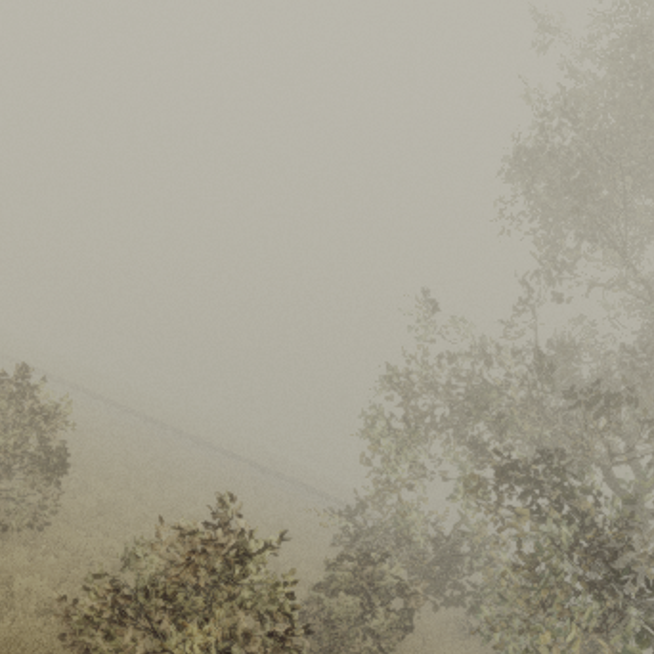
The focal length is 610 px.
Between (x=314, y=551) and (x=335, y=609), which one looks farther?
(x=314, y=551)

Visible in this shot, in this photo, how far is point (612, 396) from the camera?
1124cm

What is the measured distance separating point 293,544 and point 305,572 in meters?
3.44

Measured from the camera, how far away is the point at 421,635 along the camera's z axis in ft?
59.1

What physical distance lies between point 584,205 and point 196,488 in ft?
57.6

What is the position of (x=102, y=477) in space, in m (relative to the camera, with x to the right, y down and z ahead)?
(-7.34, 5.00, 19.83)

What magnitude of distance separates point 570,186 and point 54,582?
1416cm

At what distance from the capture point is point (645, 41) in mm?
13181

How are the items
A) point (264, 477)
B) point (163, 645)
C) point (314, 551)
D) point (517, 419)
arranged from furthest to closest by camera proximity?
point (264, 477), point (314, 551), point (517, 419), point (163, 645)

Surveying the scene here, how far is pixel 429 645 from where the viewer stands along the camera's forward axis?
1587 cm

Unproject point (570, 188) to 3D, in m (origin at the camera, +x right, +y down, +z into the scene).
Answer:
(5.92, -3.29, 15.00)

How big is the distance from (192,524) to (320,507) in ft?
92.2

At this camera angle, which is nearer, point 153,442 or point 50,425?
point 50,425

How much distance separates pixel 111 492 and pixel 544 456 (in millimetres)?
12214

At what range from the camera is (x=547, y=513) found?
33.0 feet

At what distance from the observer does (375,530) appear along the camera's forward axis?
16.1m

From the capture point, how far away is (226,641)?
25.3 ft

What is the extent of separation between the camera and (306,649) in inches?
463

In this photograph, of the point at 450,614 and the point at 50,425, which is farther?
the point at 450,614

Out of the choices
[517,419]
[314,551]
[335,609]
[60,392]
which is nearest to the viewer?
[335,609]

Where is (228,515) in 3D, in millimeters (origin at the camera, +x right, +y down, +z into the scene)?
(-1320, 2561, 8081)
